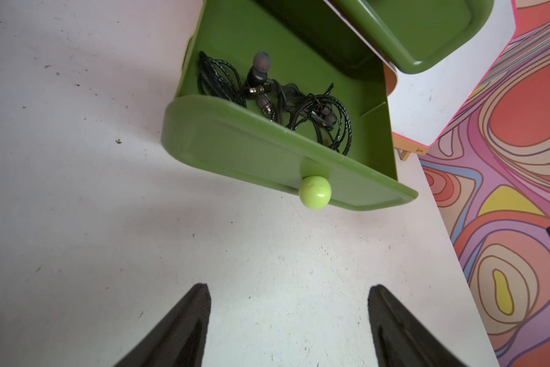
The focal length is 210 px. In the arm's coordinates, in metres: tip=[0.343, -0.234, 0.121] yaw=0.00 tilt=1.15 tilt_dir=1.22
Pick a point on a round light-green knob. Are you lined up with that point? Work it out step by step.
Round light-green knob: pixel (314, 193)
Spot straight below the gripper: (214, 305)
Offset right in the picture ≈ 0.021 m
Offset up in the picture ≈ 0.061 m
Picture right, in the arm's axes = (cos(yaw), sin(yaw)) = (cos(0.00), sin(0.00)) = (1.000, 0.000)
Picture up, in the arm's axes = (-sin(yaw), cos(yaw)) = (0.000, 1.000)
Move = offset right · picture right + offset up · picture up = 0.021 · (1.000, 0.000) + 0.061 · (0.000, 1.000) = (0.021, 0.061) m
Goal = tip + move = (0.343, -0.234) + (0.021, 0.061) = (0.364, -0.173) m
Length of the move = √(0.021² + 0.061²) = 0.065 m
Lined up (within 0.02 m)? 0.065 ≥ 0.02, so no
